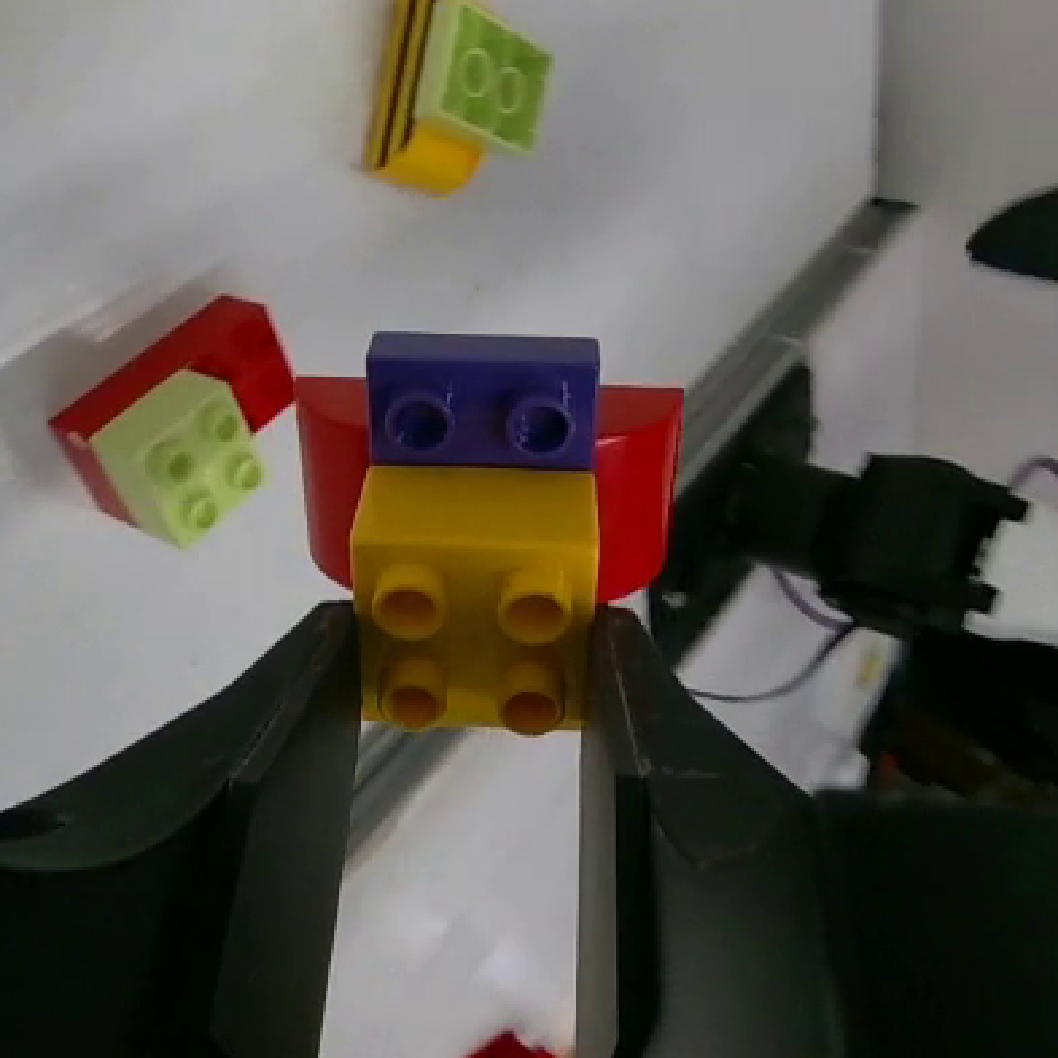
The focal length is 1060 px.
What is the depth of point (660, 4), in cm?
43.4
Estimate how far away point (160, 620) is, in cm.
31.4
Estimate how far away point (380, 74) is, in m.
0.325
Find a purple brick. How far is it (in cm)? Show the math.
Location: (483, 399)
Endpoints: (366, 397), (597, 404)
Apparent size = √((597 − 366)² + (404 − 397)²) = 231 px
True size ≈ 3.2 cm
Distance from the camera = focal length × true size / apparent size = 1060 × 3.2 / 231 = 14.7 cm
